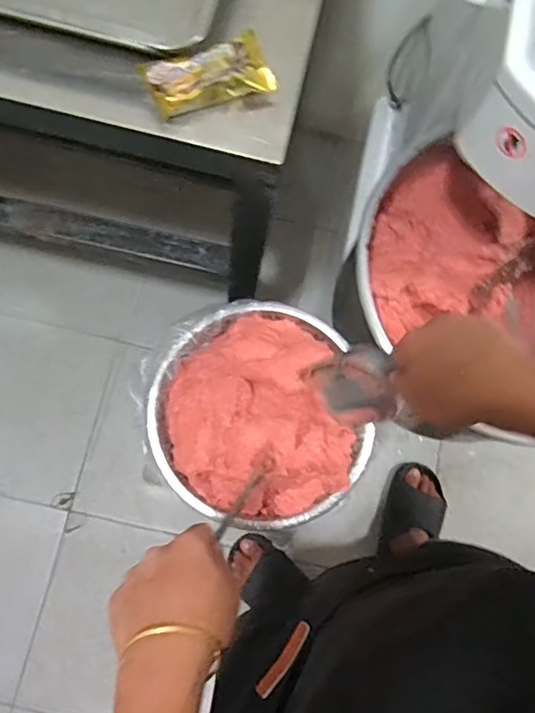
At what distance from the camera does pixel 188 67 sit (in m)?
0.544

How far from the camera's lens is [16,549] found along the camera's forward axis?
1.350m

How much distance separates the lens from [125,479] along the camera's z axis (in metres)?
1.238

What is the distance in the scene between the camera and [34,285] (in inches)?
52.57

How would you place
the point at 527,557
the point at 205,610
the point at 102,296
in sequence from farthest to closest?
the point at 102,296, the point at 527,557, the point at 205,610

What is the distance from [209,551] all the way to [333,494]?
29.0cm

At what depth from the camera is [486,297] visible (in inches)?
35.23

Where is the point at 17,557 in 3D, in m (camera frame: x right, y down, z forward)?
(-0.602, 0.485, 1.345)

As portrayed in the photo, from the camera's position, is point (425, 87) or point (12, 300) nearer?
point (425, 87)

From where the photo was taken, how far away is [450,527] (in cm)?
123.5

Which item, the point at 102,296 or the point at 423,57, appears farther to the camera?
the point at 102,296

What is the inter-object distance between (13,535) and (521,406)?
1.300 m

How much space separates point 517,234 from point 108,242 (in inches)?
26.14

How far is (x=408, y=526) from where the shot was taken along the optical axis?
48.35 inches

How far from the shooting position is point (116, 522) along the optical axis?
3.984 ft

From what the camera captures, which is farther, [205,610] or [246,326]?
[246,326]

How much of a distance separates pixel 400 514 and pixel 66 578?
2.413ft

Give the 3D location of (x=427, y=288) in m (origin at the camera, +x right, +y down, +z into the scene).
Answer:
(0.249, -0.106, 0.873)

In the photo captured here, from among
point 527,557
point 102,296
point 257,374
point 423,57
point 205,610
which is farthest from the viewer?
point 102,296

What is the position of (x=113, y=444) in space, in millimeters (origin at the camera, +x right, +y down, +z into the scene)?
(-345, 197, 1254)

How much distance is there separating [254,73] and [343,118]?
85.0 centimetres

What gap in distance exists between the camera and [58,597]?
1.179m

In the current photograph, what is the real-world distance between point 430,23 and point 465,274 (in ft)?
1.558
